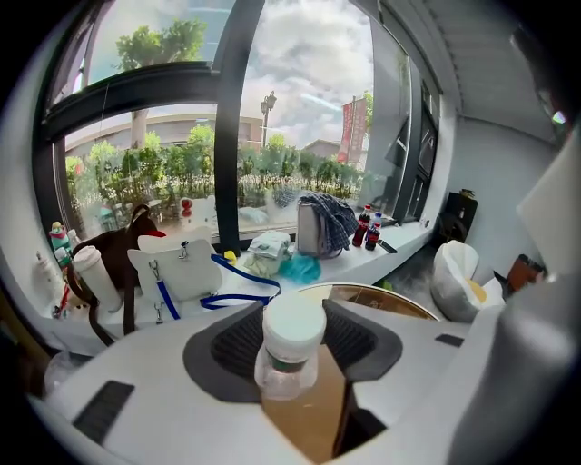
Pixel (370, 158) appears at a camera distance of 949 millimeters.
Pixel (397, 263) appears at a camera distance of 982 millimeters.
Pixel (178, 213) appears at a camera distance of 589 millimeters.
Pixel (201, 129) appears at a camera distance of 432 millimeters.
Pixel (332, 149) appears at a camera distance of 749 millimeters.
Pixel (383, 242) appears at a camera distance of 832 millimeters.
